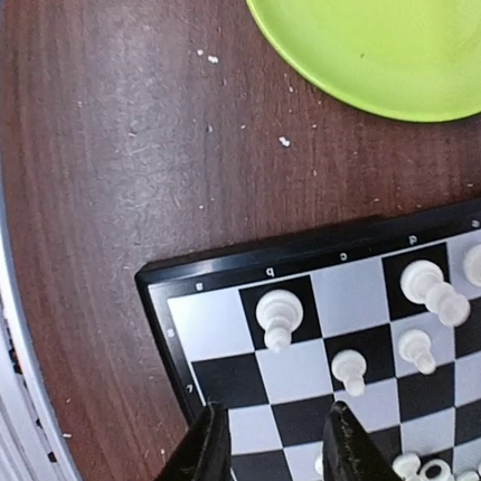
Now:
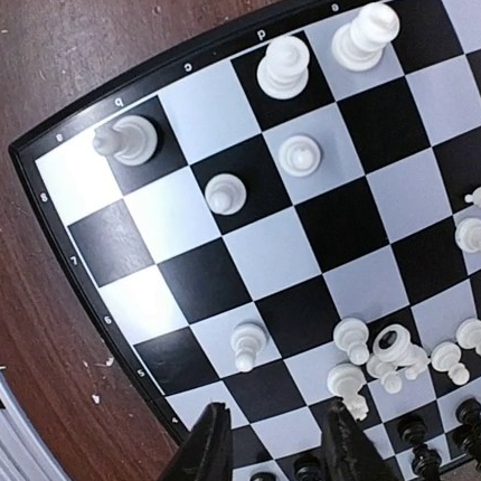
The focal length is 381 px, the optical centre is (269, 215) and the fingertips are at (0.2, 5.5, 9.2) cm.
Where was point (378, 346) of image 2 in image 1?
[424, 474]
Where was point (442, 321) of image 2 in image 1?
[472, 457]
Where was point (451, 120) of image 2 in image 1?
out of view
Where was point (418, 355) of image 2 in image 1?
out of view
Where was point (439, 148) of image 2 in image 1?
out of view
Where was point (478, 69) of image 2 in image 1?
out of view
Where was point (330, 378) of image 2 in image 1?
out of view
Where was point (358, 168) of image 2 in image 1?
[451, 354]
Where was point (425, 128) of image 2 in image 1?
out of view
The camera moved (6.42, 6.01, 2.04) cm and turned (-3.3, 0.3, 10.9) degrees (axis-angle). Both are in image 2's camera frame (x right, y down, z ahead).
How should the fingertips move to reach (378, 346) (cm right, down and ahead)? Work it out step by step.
Same point in image 1: (424, 474)
Lens distortion: too large to triangulate
Depth by eye ≈ 15.7 cm
Right of the camera ≈ 4.8 cm
Down from the camera ≈ 5.8 cm
Offset = (right, down, depth) - fingertips = (4.8, 5.8, 15.7) - (0.2, 5.5, 9.2) = (4.6, 0.3, 6.5) cm
Would the fingertips close on that exact spot? no
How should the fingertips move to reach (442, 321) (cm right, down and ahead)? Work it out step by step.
Same point in image 1: (472, 457)
Lens distortion: too large to triangulate
Depth by eye ≈ 16.4 cm
Right of the camera ≈ 8.2 cm
Down from the camera ≈ 5.1 cm
Offset = (right, down, depth) - fingertips = (8.2, 5.1, 16.4) - (0.2, 5.5, 9.2) = (8.0, -0.4, 7.2) cm
Would the fingertips close on that exact spot? no
